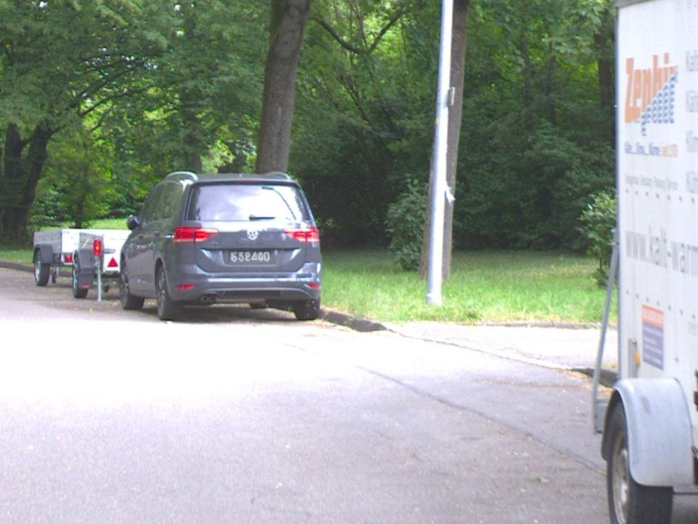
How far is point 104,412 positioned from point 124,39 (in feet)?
125

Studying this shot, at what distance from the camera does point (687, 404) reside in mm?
10487

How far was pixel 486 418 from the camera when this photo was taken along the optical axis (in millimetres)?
16190

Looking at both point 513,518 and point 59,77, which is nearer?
point 513,518

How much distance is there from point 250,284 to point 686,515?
18.2 m

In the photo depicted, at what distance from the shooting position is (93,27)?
51.7 metres

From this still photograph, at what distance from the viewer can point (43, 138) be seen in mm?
58771

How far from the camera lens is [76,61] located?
5355cm

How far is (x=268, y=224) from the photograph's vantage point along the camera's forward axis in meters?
28.1

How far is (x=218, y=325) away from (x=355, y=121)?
112ft

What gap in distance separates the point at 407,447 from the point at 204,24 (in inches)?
1584

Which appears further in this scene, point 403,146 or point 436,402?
point 403,146

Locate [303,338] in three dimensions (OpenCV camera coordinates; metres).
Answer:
(-0.41, 0.70, 24.04)

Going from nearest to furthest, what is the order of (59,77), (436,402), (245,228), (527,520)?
(527,520) → (436,402) → (245,228) → (59,77)

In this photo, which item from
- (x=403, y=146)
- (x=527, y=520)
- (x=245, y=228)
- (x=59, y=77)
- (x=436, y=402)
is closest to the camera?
(x=527, y=520)

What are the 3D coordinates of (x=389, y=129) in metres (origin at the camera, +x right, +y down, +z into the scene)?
(0.93, -3.01, 59.79)

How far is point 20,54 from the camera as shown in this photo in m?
52.5

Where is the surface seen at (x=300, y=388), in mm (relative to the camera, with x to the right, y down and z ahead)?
(-340, 875, 18210)

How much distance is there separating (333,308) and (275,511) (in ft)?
55.6

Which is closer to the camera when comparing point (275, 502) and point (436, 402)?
point (275, 502)

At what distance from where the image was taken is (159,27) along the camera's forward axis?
51.9 m

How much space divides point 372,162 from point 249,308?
33.4m

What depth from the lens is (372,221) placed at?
203 feet
